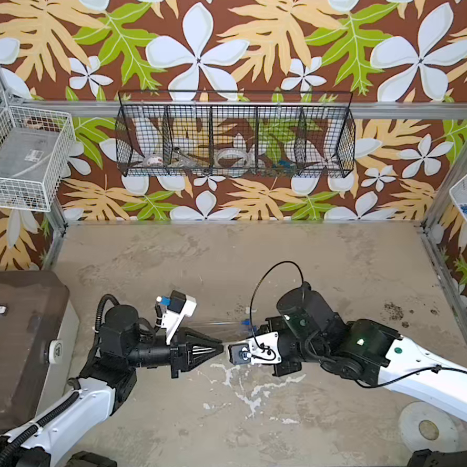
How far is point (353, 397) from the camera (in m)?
0.885
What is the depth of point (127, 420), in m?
0.854
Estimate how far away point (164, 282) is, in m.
1.087
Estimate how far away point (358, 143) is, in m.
1.033
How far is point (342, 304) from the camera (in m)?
1.039
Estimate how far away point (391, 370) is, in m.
0.499
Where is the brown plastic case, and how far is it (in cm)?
(4, 329), 77.8 cm
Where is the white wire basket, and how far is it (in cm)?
(17, 158), 87.2 cm
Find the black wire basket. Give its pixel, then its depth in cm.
(166, 134), 98.8 cm
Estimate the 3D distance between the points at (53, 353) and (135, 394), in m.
0.210
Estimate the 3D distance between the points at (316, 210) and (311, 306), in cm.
74.9
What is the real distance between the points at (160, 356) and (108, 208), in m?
0.687
